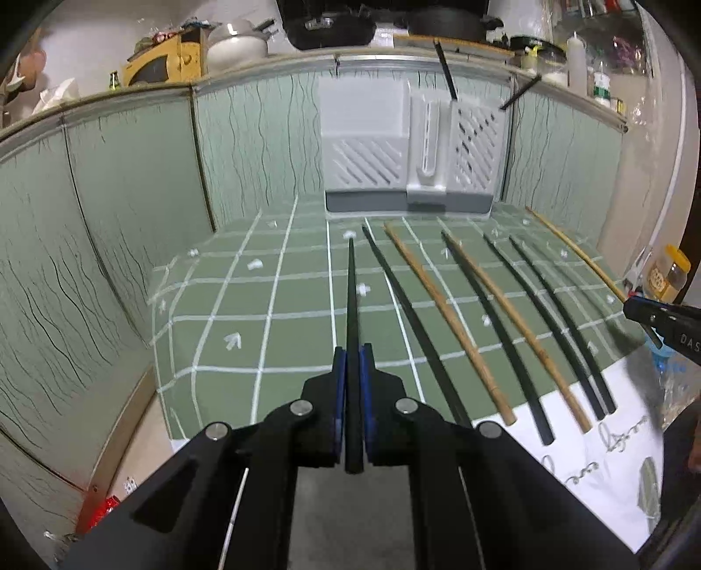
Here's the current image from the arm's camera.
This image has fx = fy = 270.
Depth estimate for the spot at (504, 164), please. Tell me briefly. Close to 56.9 cm.
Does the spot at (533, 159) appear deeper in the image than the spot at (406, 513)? yes
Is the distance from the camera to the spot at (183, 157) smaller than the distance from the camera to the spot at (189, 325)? no
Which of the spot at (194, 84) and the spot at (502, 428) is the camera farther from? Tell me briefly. The spot at (194, 84) sits farther back.
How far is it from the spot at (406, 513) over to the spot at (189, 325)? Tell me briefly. 19.8 cm
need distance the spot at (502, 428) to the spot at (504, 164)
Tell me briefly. I'd say 72.5 cm.
